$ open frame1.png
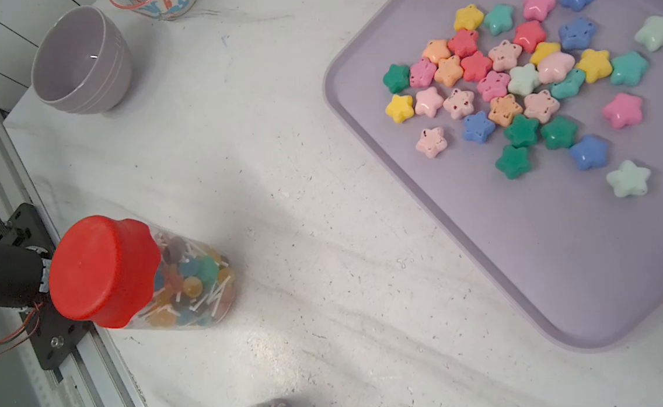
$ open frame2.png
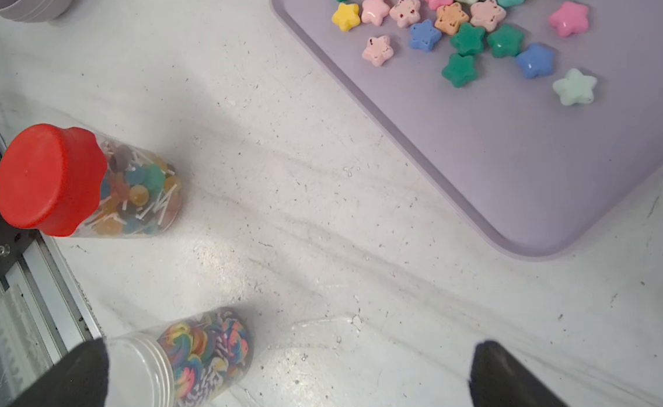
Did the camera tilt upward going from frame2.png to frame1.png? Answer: yes
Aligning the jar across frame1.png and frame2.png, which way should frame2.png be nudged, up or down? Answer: down
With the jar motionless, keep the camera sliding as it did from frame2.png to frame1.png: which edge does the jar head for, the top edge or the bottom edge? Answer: the bottom edge
